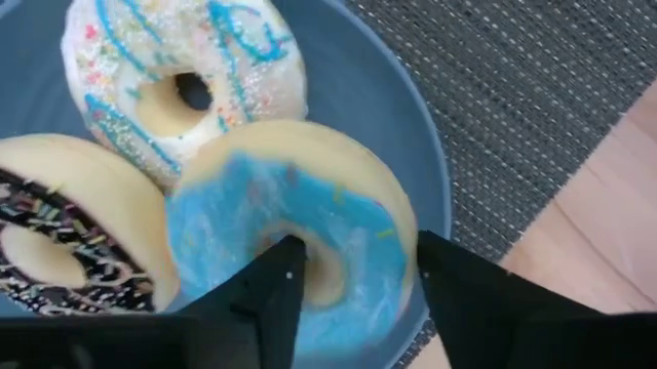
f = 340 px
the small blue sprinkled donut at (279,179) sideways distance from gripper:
2.4cm left.
